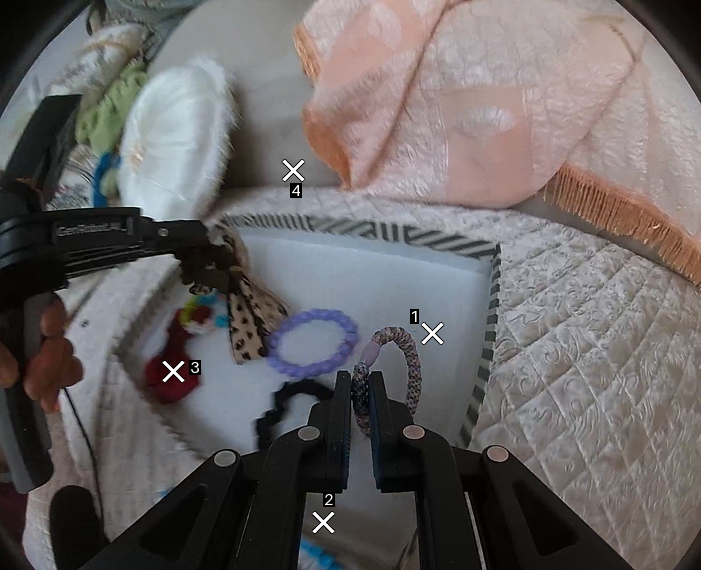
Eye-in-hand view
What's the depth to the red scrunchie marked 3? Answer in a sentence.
The z-distance from the camera to the red scrunchie marked 3 is 0.206 meters.

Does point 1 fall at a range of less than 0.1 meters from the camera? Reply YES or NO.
NO.

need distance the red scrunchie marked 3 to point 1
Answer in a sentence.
The distance separating the red scrunchie marked 3 and point 1 is roughly 0.227 meters.

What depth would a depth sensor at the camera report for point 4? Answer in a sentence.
From the viewpoint of this photo, point 4 is 0.426 meters away.

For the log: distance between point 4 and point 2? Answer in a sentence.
Point 4 and point 2 are 0.490 meters apart.

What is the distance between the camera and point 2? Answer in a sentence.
The scene depth at point 2 is 0.129 meters.

